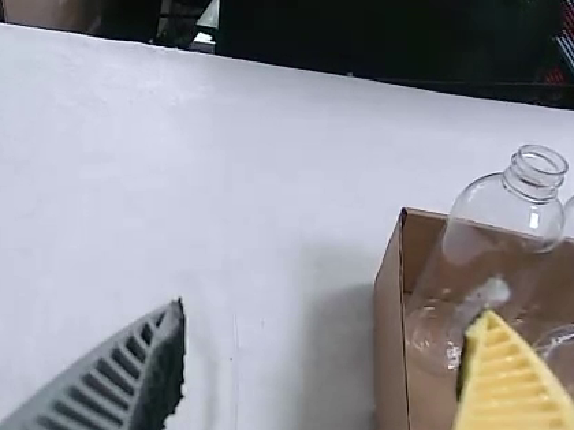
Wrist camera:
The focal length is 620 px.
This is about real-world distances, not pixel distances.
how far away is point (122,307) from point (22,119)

8.1 inches

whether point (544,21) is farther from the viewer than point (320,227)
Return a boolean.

true

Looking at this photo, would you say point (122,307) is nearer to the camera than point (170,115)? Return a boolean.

true

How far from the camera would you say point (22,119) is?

18.2 inches

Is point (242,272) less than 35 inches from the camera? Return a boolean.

true

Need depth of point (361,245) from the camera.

16.2 inches

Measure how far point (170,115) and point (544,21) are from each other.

17.5 inches

